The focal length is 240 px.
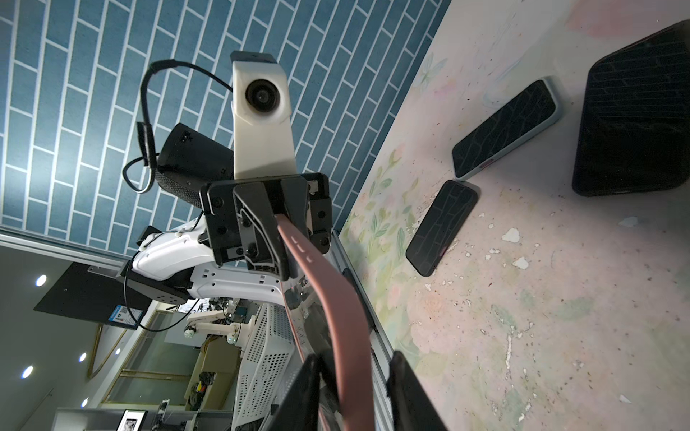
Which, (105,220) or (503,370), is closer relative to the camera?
(503,370)

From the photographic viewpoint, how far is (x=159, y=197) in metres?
0.652

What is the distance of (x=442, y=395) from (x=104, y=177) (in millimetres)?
846

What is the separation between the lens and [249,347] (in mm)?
957

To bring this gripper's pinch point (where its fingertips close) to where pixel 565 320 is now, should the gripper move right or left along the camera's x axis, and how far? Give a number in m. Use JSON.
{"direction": "right", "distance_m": 0.208}

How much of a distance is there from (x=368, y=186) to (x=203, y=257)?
47.2cm

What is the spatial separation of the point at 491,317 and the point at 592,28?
355 millimetres

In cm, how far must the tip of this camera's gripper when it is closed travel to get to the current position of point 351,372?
2.6

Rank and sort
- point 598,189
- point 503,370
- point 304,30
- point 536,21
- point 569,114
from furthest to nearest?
point 304,30
point 536,21
point 569,114
point 503,370
point 598,189

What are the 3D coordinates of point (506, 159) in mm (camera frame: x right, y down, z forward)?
(220, -87, 344)

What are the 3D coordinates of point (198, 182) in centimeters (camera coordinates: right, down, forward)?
(-13.4, -3.5, 21.4)

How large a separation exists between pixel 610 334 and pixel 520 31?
1.403 ft

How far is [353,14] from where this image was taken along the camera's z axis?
2.035 feet

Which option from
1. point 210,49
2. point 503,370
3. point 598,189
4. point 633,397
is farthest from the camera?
point 210,49

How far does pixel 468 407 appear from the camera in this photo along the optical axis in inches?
11.22

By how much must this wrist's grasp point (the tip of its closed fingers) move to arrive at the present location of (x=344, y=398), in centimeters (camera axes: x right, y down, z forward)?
(-0.1, -0.5, -2.6)

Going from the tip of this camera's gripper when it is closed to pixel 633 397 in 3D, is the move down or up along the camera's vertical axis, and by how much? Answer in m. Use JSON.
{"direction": "down", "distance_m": 0.072}

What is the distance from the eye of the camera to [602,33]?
0.287m

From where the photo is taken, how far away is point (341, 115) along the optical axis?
704 millimetres

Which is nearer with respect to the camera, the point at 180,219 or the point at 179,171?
the point at 179,171

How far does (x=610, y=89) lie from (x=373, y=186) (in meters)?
0.476

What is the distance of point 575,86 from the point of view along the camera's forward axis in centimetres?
29.3

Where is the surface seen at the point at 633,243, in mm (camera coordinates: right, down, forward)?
(245, 14, 211)

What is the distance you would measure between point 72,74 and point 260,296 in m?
0.602

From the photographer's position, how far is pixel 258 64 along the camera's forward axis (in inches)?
5.40

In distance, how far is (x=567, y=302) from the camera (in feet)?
0.778

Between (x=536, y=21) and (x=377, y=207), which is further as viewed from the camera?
(x=377, y=207)
